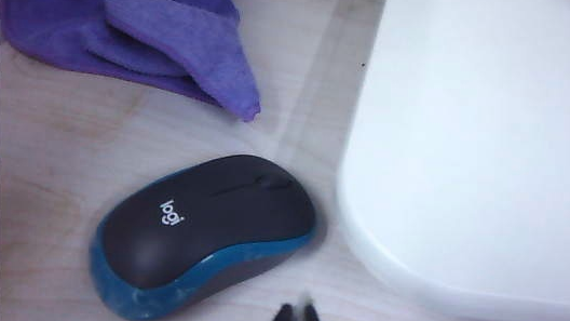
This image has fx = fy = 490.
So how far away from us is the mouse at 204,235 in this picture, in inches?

7.8

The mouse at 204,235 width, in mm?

55

